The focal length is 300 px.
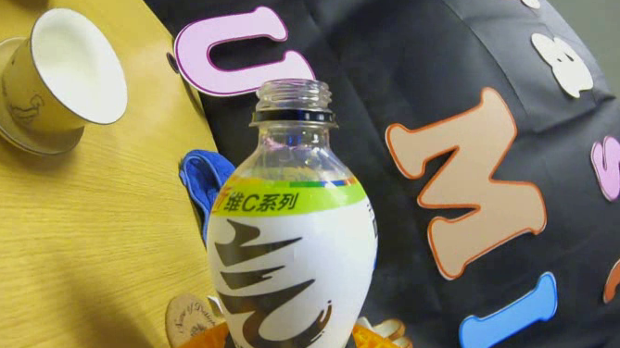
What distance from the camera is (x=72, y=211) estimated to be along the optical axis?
0.23 m

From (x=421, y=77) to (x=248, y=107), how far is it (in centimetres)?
37.8

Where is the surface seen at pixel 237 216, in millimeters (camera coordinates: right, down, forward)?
(-20, 13, 78)

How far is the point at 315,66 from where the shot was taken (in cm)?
59.1

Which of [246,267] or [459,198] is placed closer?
[246,267]

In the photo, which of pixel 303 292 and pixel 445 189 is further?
pixel 445 189

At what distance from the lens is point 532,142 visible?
1.760 feet

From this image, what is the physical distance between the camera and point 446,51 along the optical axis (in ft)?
1.85

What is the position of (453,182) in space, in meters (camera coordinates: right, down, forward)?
(0.287, 0.016, 0.535)

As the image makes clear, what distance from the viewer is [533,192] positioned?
51.1 centimetres

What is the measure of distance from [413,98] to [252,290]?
0.57m

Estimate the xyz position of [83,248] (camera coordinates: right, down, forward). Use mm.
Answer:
(-223, 79, 217)

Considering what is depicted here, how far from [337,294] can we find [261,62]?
634 millimetres

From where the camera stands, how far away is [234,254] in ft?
0.26

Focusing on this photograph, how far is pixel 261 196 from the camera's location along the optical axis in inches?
3.10

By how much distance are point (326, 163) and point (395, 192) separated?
0.51m

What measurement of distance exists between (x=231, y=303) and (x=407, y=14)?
2.381ft

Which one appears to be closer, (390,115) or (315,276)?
(315,276)

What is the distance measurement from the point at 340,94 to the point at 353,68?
0.07m

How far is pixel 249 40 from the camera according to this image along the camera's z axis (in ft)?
1.97

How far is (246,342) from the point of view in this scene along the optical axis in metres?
0.08
